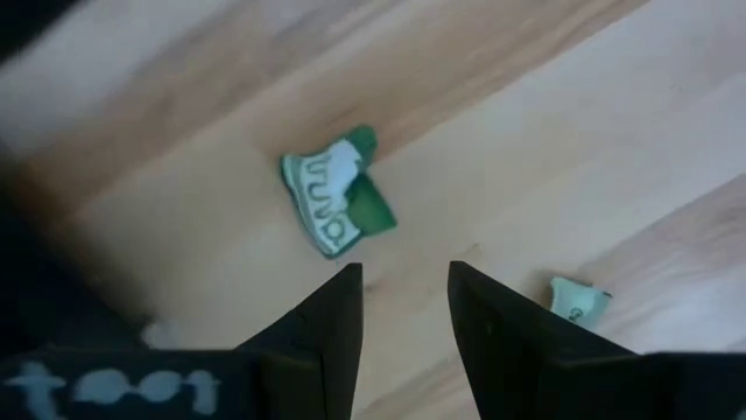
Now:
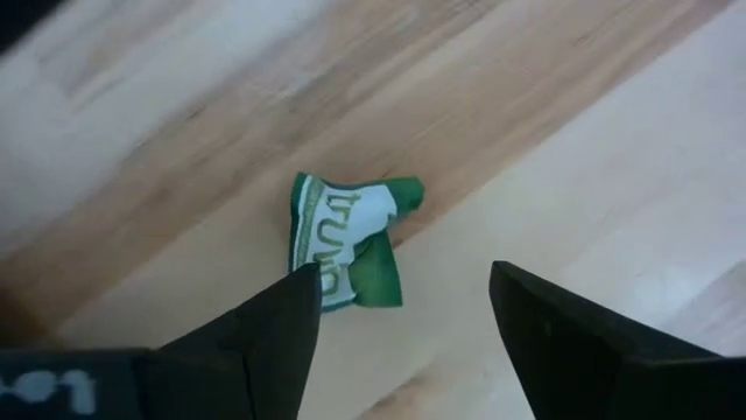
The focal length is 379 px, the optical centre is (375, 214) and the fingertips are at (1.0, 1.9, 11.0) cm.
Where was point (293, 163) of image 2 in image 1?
[276, 91]
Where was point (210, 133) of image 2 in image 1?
[208, 55]
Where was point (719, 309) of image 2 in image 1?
[645, 254]
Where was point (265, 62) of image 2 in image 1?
out of view
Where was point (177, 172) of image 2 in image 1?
[180, 86]
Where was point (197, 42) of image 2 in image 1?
out of view
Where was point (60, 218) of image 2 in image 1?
[77, 120]
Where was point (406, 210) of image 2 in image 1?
[369, 151]
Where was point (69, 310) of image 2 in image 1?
[79, 203]
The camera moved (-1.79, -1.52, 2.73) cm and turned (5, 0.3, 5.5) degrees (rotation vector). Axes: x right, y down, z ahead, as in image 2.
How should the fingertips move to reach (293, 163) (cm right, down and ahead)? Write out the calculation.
Match in image 1: (276, 91)
Lens distortion: small
With the camera's turn undone = (276, 91) rotated by (-5, -0.3, -5.5) degrees = (267, 136)
Parallax in y = 136 - 163 = -27 px
Pixels from centre = 136 - 214 = -78 px
Depth = (focal length × move down - pixels from centre × move ahead) / parallax = (379 × (-1.52) - (-78) × 2.73) / (-27) = (-576.08 - (-212.94)) / (-27) = -363.14 / (-27) = 13.4 cm
Right of the camera = (x - centre x) × depth / focal length = (293 - 375) × 13.4 / 379 = -2.9 cm
Down from the camera = (y - centre y) × depth / focal length = (163 - 214) × 13.4 / 379 = -1.8 cm
Offset = (right, down, depth) - fingertips = (-2.9, -1.8, 13.4) - (1.0, 1.9, 11.0) = (-3.9, -3.7, 2.4) cm
Would the fingertips close on that exact spot? no
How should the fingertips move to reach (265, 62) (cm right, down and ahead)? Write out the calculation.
Match in image 1: out of view, so can't triangulate
Depth ≈ 12.7 cm
Right of the camera = (x - centre x) × depth / focal length = (265 - 375) × 12.7 / 379 = -3.7 cm
Down from the camera = (y - centre y) × depth / focal length = (62 - 214) × 12.7 / 379 = -5.1 cm
Offset = (right, down, depth) - fingertips = (-3.7, -5.1, 12.7) - (1.0, 1.9, 11.0) = (-4.7, -7.0, 1.7) cm
Would the fingertips close on that exact spot? no
